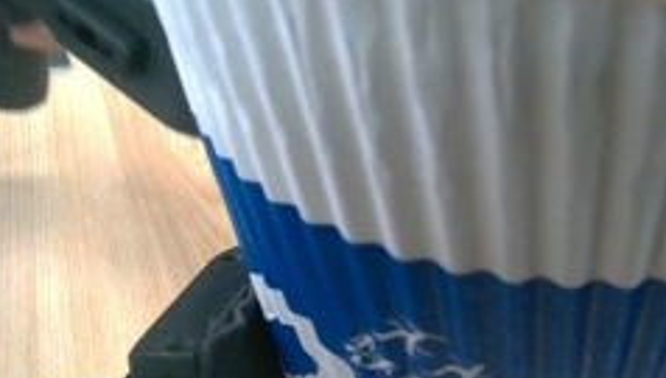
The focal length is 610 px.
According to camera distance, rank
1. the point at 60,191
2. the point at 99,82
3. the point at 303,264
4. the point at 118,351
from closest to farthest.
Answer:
the point at 303,264 → the point at 118,351 → the point at 60,191 → the point at 99,82

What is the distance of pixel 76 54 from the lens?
0.129m

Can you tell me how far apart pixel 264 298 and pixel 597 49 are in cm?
4.6

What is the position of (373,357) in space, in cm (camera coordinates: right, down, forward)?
(0.4, 1.7, 6.0)

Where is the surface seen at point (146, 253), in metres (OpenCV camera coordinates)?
(-0.077, 0.028, 0.271)

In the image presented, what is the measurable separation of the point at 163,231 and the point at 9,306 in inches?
2.60

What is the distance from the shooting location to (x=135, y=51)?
0.117 m

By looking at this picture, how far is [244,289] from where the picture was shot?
3.15 inches

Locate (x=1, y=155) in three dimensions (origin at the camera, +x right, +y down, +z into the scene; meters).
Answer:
(-0.166, -0.016, 0.341)

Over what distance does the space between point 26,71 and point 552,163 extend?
0.672 feet

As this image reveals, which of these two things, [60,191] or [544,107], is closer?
[544,107]

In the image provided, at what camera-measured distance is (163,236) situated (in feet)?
0.924

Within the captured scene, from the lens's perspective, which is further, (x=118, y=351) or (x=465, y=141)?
(x=118, y=351)

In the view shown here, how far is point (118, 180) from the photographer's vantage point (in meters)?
0.321

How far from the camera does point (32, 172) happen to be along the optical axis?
327mm

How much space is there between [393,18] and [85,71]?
0.432 meters

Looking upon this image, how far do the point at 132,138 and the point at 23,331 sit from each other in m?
0.148

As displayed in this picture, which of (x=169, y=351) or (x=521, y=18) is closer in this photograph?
(x=521, y=18)

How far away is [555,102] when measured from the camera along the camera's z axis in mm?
39

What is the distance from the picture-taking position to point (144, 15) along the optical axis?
0.378 feet

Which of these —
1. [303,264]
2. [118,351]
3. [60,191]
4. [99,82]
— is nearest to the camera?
[303,264]

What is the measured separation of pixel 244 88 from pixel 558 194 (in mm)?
25

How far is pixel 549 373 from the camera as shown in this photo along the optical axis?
5.4cm
